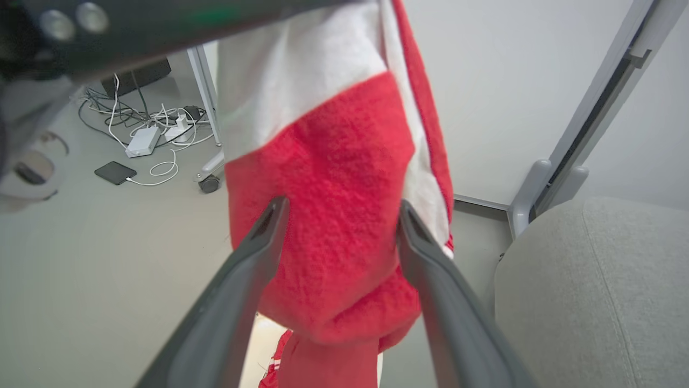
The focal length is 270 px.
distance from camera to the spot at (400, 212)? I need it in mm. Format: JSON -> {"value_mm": 95}
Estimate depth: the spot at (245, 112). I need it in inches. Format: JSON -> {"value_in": 3.4}
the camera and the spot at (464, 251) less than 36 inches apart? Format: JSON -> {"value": true}
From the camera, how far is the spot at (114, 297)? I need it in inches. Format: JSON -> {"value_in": 24.0}
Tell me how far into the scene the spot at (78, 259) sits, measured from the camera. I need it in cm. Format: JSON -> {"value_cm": 69.1}
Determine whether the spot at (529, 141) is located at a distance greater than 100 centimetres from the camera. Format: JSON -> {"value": false}
